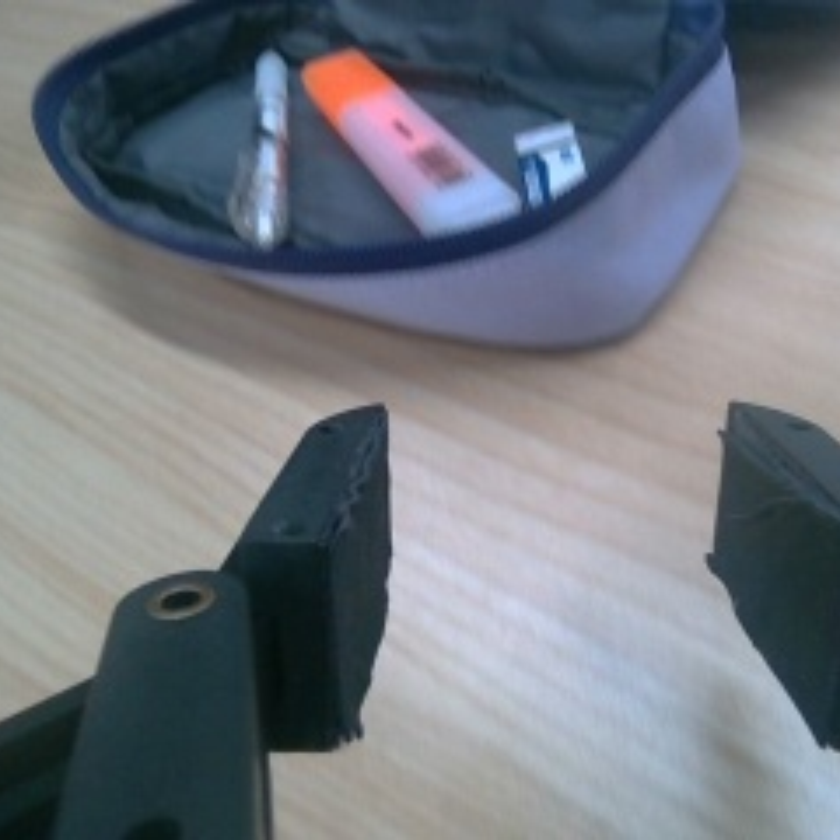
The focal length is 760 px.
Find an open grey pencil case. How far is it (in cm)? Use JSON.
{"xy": [523, 260], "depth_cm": 15.9}
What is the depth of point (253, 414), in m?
0.190
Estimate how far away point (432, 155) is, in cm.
21.0
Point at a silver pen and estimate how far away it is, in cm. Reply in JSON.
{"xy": [267, 145], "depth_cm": 24.0}
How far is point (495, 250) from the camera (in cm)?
15.7
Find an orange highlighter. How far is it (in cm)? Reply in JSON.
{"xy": [411, 138], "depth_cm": 21.8}
